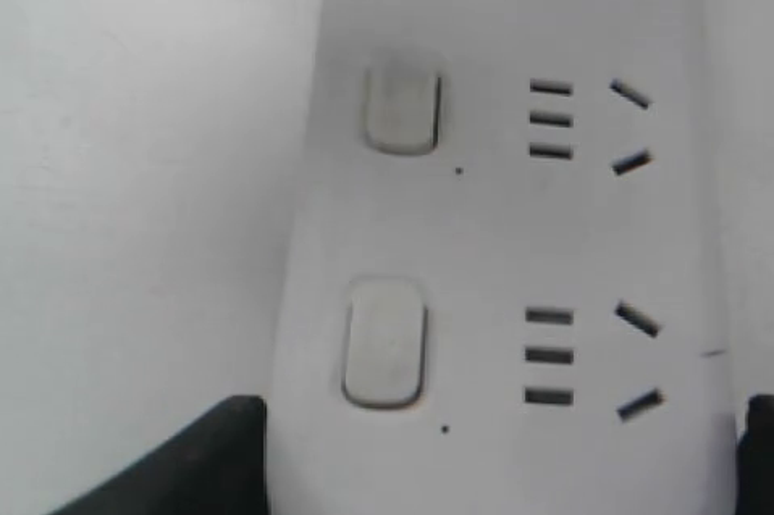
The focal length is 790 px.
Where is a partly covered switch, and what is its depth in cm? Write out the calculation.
Pixel: (401, 107)
Opposite edges: (366, 106), (438, 108)
Size in pixels = sqrt((438 - 366)^2 + (108 - 106)^2) = 72 px
Actual size: about 1.2 cm
Distance from the camera = focal length * actual size / size in pixels = 790 * 1.2 / 72 = 13.2 cm
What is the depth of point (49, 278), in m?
0.144
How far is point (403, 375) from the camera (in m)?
0.112
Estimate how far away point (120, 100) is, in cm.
15.8
